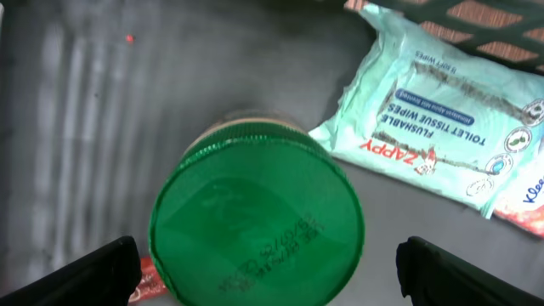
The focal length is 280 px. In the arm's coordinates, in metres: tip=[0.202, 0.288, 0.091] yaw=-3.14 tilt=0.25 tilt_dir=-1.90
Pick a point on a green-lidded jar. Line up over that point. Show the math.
Green-lidded jar: at (257, 224)
Spot straight below the gripper: (270, 251)
Gap right in the image ≈ -0.004 m
Gap up in the image ≈ 0.018 m
Image right, in the arm's axes = (cos(yaw), sin(yaw)) = (cos(-3.14), sin(-3.14)) = (-1.000, -0.002)
Image up, in the arm's axes = (-sin(yaw), cos(yaw)) = (0.002, -1.000)
Move = gap right × image right + gap up × image up = -0.004 × (-1.000, -0.002) + 0.018 × (0.002, -1.000) = (0.004, -0.018) m
Goal = tip + move = (0.202, 0.288) + (0.004, -0.018) = (0.206, 0.270) m
Distance to move = √(0.004² + (-0.018)²) = 0.018 m
Lined up to begin with (within 0.02 m)? 0.018 < 0.02, so yes
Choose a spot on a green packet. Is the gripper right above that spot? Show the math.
Green packet: at (435, 122)
Spot straight below the gripper: (270, 251)
Gap right in the image ≈ 0.084 m
Gap up in the image ≈ 0.040 m
Image right, in the arm's axes = (cos(yaw), sin(yaw)) = (cos(-3.14), sin(-3.14)) = (-1.000, -0.002)
Image up, in the arm's axes = (-sin(yaw), cos(yaw)) = (0.002, -1.000)
Move = gap right × image right + gap up × image up = 0.084 × (-1.000, -0.002) + 0.040 × (0.002, -1.000) = (-0.084, -0.040) m
Goal = tip + move = (0.202, 0.288) + (-0.084, -0.040) = (0.118, 0.248) m
Distance to move = √((-0.084)² + (-0.040)²) = 0.093 m
Lined up (within 0.02 m)? 0.093 ≥ 0.02, so no
